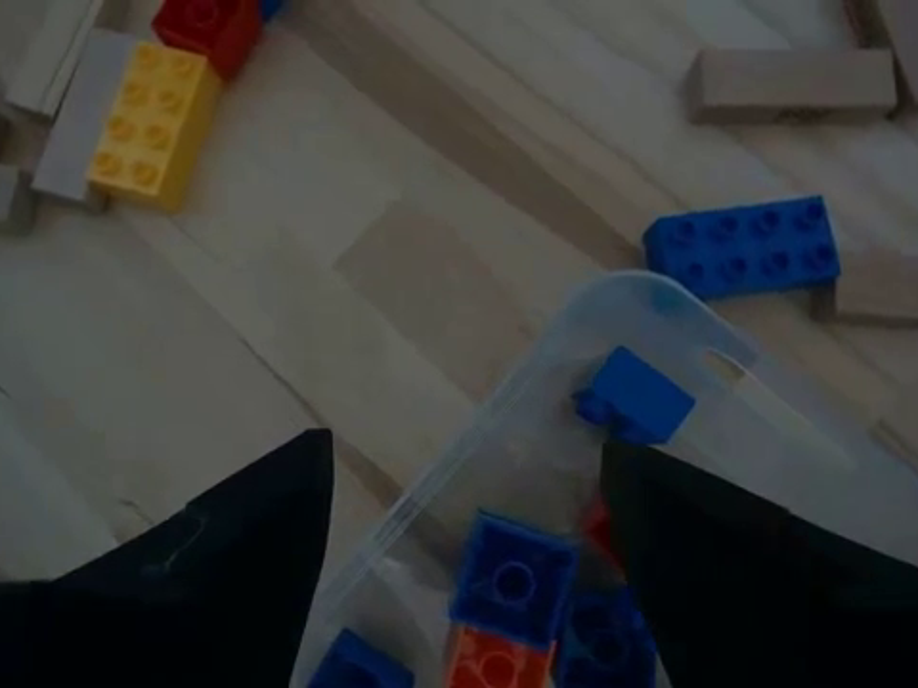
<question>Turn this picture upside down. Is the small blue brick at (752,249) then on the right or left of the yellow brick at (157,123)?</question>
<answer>left</answer>
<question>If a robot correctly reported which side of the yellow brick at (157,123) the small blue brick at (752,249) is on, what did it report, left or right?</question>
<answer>right</answer>
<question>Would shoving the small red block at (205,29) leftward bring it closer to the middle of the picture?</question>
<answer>no</answer>
